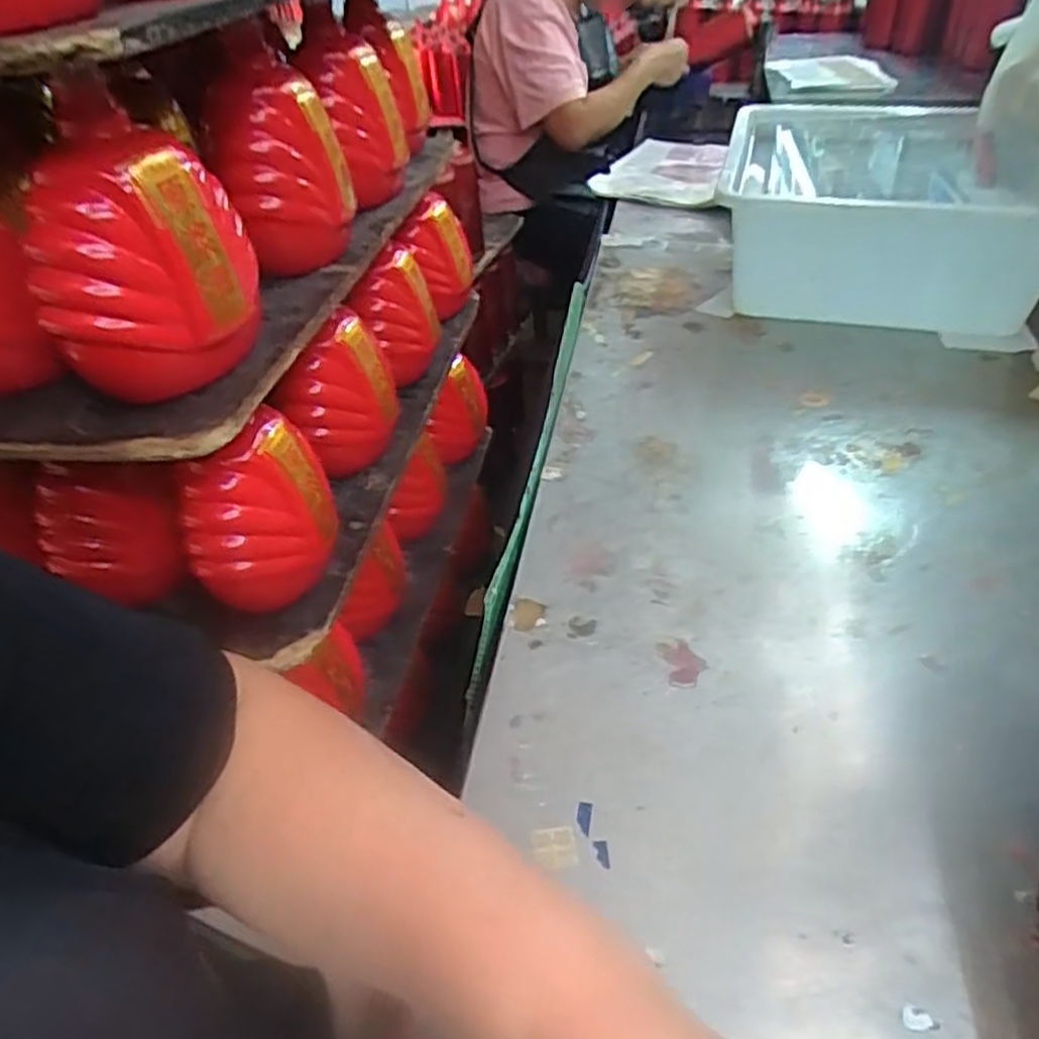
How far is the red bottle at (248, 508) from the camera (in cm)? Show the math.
Opposite edges: (261, 404), (261, 613)
Physical size ≈ 14.2 cm
Size in the image = 613 - 404 = 209 px
Focal length ≈ 780 px
Depth = focal length × physical size / size in the image = 780 × 14.2 / 209 = 53.0 cm
